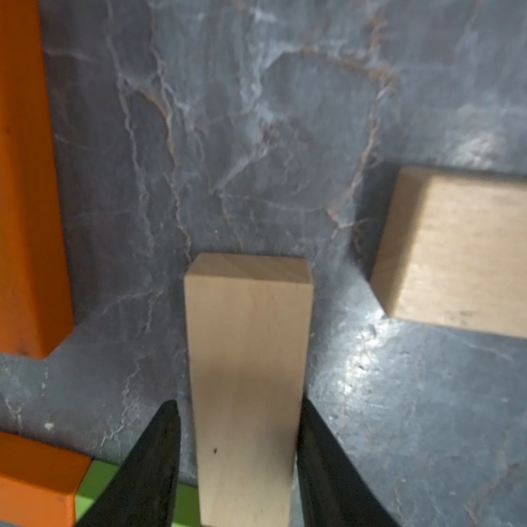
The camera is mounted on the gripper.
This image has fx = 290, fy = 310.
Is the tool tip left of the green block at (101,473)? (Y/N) N
